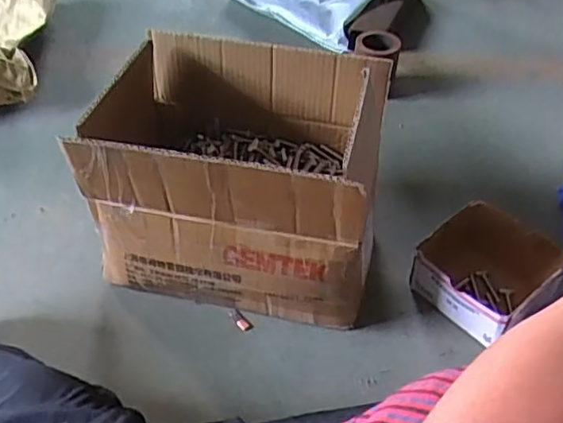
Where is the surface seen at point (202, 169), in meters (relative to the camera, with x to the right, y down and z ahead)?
(-0.081, -0.043, 0.604)

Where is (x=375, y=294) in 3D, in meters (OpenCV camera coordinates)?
(0.132, 0.116, 0.817)

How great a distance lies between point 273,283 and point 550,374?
43.1 cm

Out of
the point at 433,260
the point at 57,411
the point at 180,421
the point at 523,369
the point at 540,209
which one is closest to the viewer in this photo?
the point at 523,369

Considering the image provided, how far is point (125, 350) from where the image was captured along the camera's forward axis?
0.762m

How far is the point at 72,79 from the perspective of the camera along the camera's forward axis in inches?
43.50

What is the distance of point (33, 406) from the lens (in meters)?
0.490

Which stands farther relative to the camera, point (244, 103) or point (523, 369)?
point (244, 103)

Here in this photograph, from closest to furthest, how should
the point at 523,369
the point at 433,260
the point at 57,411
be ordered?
the point at 523,369
the point at 57,411
the point at 433,260

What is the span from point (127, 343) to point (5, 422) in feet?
0.958

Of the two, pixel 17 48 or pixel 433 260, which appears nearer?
pixel 433 260

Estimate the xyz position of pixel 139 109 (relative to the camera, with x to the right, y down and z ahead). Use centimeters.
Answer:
(-20.2, -14.5, 83.2)

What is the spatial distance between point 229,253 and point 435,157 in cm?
47.3

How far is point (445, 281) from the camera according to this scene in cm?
73.9

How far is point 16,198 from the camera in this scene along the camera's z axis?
94.4 cm

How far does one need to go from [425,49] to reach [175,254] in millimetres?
789

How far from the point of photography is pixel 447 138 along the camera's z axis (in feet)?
3.416

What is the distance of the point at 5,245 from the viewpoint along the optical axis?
0.876 metres

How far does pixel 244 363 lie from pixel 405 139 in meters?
0.503

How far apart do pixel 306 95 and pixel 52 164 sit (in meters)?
0.474

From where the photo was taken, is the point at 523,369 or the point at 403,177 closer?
the point at 523,369

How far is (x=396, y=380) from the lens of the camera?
722 millimetres

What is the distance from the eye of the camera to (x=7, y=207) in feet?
3.054
